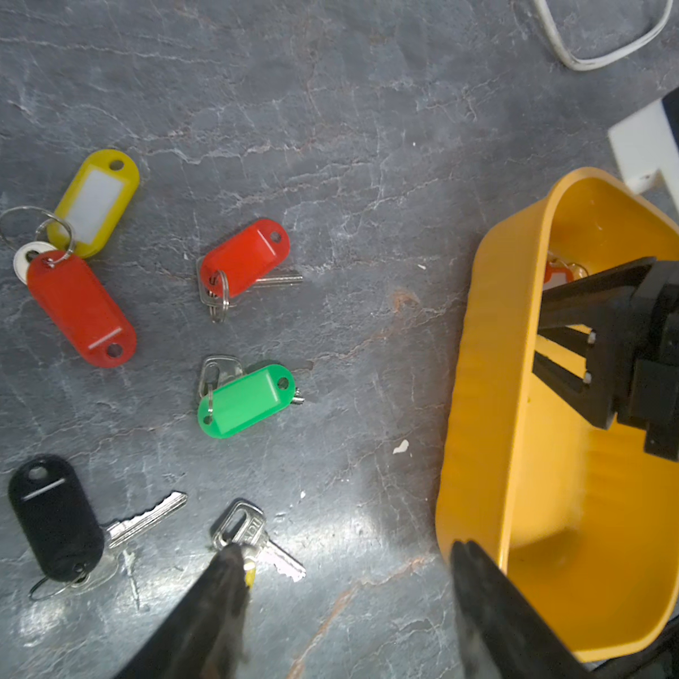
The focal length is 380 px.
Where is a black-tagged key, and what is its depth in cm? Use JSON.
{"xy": [48, 501], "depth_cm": 15.2}
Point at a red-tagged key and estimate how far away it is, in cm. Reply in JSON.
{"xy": [71, 295], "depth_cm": 15.2}
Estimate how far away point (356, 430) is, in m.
0.215
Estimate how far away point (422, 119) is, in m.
0.242
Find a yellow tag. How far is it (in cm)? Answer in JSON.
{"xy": [101, 189], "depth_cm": 16.0}
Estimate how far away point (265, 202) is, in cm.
19.6
